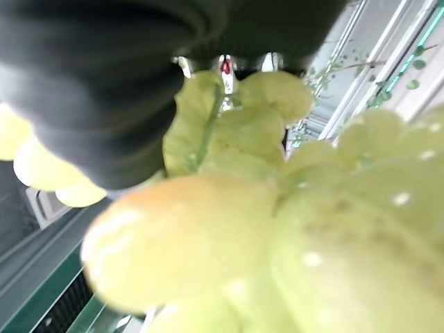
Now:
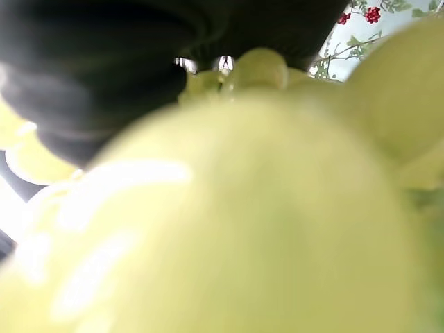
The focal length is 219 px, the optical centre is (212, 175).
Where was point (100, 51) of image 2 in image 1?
on the gripper
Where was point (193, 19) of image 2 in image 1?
on the gripper
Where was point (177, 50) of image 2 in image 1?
on the gripper
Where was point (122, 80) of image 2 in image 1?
on the gripper
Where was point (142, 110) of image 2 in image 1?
on the gripper
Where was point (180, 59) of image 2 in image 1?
on the gripper
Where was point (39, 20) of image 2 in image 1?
on the gripper
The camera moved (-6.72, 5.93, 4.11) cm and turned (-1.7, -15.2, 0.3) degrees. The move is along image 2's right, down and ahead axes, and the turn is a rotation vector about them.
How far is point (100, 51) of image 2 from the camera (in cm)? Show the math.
Match in image 1: it moves with the camera, so can't triangulate
Estimated depth ≈ 4.9 cm
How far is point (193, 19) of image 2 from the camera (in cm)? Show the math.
Match in image 1: it moves with the camera, so can't triangulate
Estimated depth ≈ 6.5 cm
